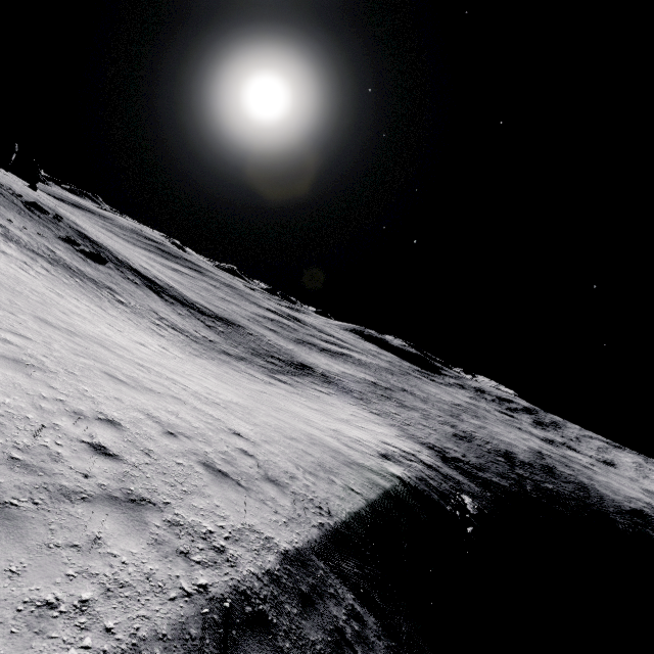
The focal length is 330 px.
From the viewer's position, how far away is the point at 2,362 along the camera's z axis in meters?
5.92

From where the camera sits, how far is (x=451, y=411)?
6378cm

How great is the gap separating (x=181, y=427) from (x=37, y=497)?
4163 millimetres

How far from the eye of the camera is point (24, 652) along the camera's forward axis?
2.38 metres

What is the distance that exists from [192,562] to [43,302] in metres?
14.5

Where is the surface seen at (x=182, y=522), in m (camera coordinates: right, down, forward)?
(-2.09, 2.83, 4.73)

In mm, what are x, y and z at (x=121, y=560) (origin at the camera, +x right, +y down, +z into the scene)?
(-2238, 2538, 3555)

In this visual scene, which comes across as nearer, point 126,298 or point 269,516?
point 269,516

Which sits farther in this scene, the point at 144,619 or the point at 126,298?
the point at 126,298

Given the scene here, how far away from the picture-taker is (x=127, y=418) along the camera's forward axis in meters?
6.55

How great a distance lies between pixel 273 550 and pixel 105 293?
1132 inches

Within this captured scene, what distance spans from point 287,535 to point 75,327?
11383 mm

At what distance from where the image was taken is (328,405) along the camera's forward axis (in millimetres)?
32000

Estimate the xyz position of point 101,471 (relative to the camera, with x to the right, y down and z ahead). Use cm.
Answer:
(-322, 206, 467)

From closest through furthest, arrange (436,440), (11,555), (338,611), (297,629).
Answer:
(11,555) < (297,629) < (338,611) < (436,440)

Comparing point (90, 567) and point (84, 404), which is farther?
point (84, 404)

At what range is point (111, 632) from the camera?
285 centimetres

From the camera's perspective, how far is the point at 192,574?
3.97 meters

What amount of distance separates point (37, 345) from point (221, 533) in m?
6.53

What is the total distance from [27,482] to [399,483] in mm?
16290

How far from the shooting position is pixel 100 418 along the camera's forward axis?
234 inches

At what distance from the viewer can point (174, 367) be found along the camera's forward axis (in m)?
15.8

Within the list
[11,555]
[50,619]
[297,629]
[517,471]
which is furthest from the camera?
[517,471]
